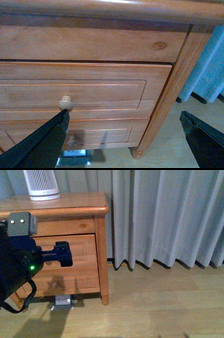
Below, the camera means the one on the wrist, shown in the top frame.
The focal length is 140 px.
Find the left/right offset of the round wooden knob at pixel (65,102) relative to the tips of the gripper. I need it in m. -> 0.093 m to the left
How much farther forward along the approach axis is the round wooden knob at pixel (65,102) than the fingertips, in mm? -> 127 mm
